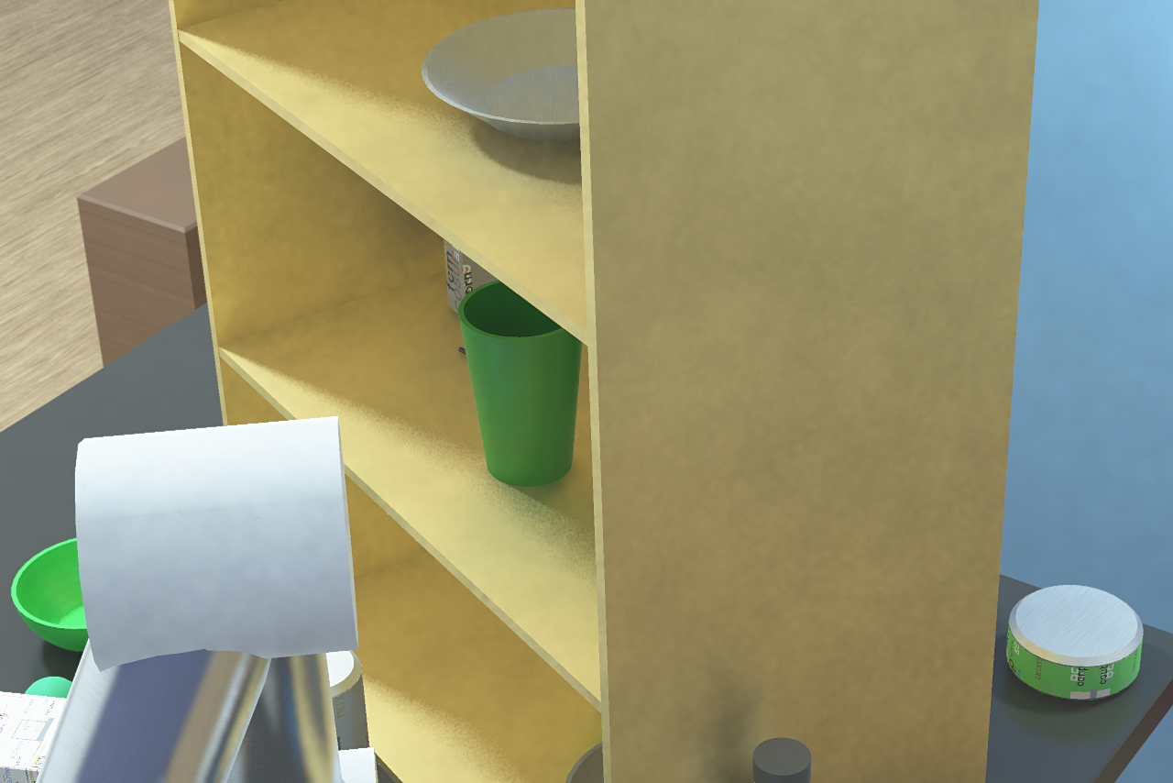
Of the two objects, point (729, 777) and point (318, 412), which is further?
point (318, 412)

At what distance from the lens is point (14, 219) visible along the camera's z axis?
4054mm

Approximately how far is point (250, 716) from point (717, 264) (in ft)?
0.99

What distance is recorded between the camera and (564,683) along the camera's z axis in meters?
1.59

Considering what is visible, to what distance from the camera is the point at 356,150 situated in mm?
1289

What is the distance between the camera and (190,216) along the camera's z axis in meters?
2.97

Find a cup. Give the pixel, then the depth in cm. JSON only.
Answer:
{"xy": [520, 385], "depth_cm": 135.6}

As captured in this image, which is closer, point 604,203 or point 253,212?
point 604,203

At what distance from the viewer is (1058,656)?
1.55 meters

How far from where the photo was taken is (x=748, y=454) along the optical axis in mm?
1204

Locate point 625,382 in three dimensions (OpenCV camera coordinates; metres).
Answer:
(0.018, -0.004, 1.137)

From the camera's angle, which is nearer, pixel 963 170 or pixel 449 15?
pixel 963 170

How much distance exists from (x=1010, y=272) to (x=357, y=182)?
18.56 inches

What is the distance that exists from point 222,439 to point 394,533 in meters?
0.59

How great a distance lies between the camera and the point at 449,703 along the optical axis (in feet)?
5.17

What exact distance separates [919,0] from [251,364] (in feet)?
1.82

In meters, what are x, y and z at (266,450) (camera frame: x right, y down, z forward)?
(-0.143, 0.026, 1.105)

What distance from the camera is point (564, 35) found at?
1.37 m
